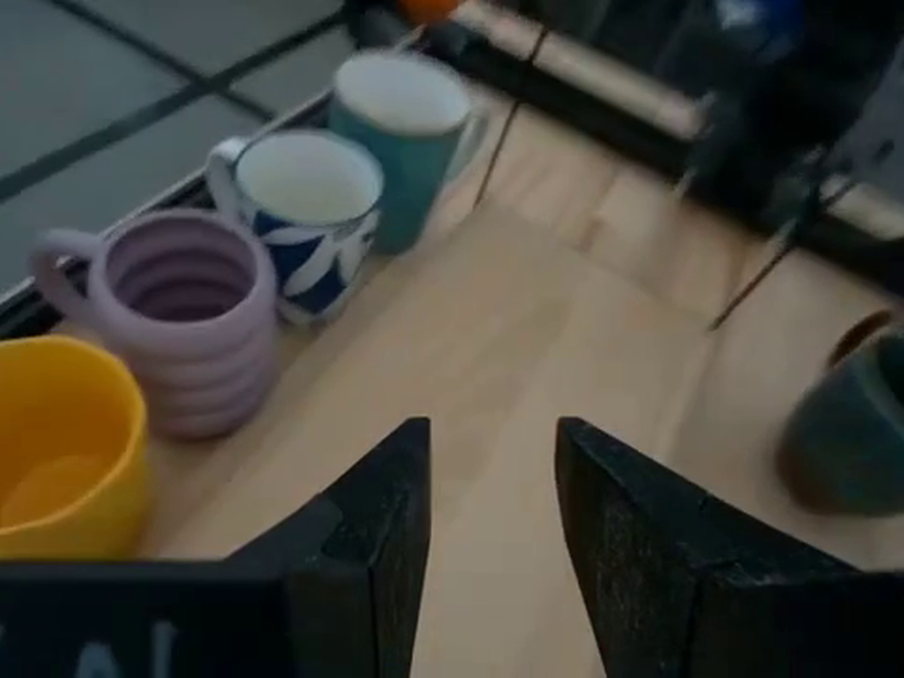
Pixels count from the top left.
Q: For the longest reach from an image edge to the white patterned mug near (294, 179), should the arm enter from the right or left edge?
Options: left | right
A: right
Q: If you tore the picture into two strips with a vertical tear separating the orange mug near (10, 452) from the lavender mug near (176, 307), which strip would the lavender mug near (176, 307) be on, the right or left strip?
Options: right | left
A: right
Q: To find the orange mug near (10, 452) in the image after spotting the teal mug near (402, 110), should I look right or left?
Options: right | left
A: left
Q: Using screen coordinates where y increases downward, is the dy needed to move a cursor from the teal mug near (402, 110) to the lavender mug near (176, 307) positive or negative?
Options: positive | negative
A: positive
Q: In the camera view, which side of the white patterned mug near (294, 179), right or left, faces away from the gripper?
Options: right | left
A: left
